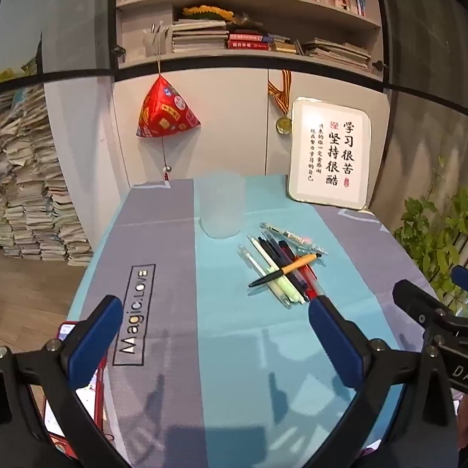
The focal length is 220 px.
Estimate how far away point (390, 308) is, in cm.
23.4
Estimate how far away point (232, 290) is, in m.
0.29
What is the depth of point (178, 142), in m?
0.71
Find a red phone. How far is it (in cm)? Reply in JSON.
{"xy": [91, 396], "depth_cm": 15.7}
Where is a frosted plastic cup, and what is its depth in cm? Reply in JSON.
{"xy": [222, 190], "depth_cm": 32.2}
